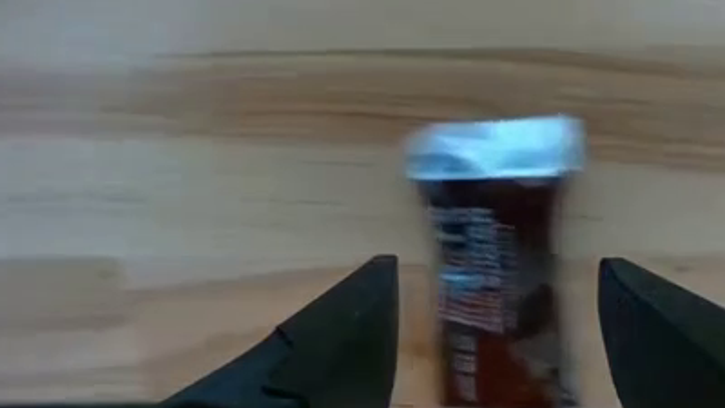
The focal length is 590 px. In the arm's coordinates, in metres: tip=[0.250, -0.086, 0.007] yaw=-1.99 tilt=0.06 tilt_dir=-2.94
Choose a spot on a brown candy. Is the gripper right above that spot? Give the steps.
Brown candy: at (492, 285)
Going straight down, the gripper lands at: (498, 264)
Gap right in the image ≈ -0.001 m
Gap up in the image ≈ -0.005 m
Image right, in the arm's axes = (cos(yaw), sin(yaw)) = (cos(-1.99), sin(-1.99)) = (-0.407, -0.913)
Image up, in the arm's axes = (-sin(yaw), cos(yaw)) = (0.913, -0.407)
Move = gap right × image right + gap up × image up = -0.001 × (-0.407, -0.913) + (-0.005) × (0.913, -0.407) = (-0.004, 0.003) m
Goal = tip + move = (0.250, -0.086) + (-0.004, 0.003) = (0.246, -0.083) m
Distance to move = √((-0.004)² + 0.003²) = 0.005 m
Lined up (within 0.02 m)? 0.005 < 0.02, so yes
